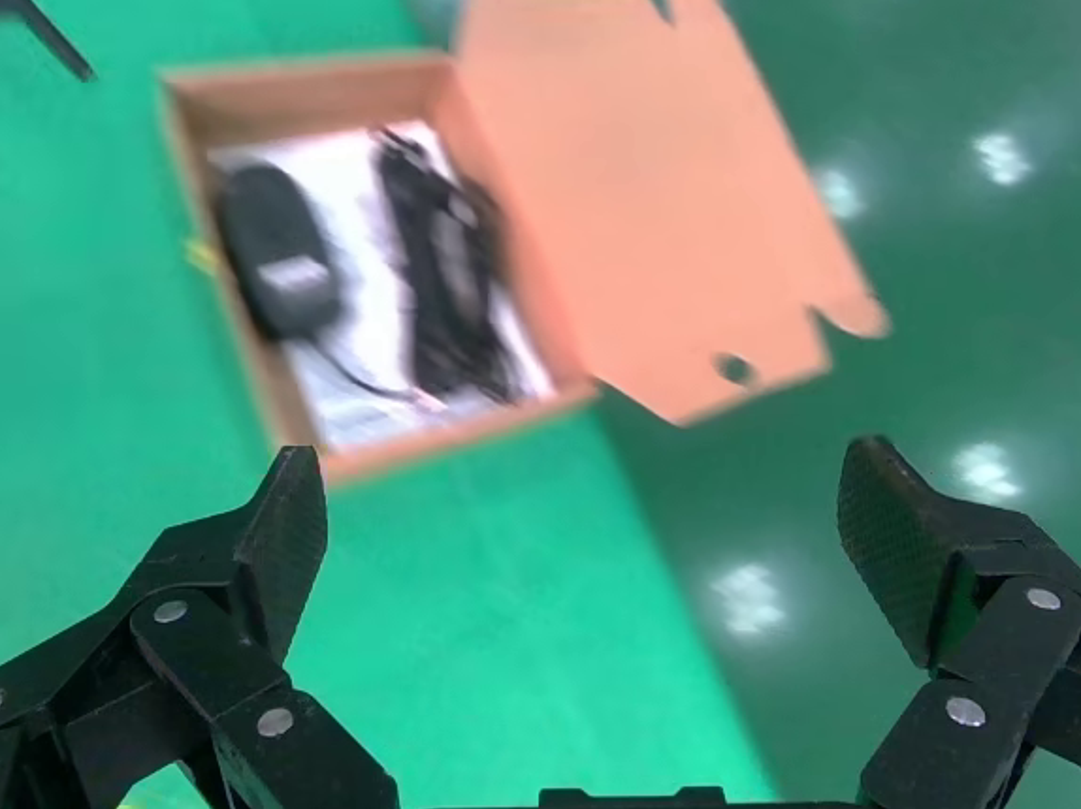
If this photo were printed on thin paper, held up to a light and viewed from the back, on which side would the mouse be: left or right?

Right

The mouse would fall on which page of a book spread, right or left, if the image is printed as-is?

Left

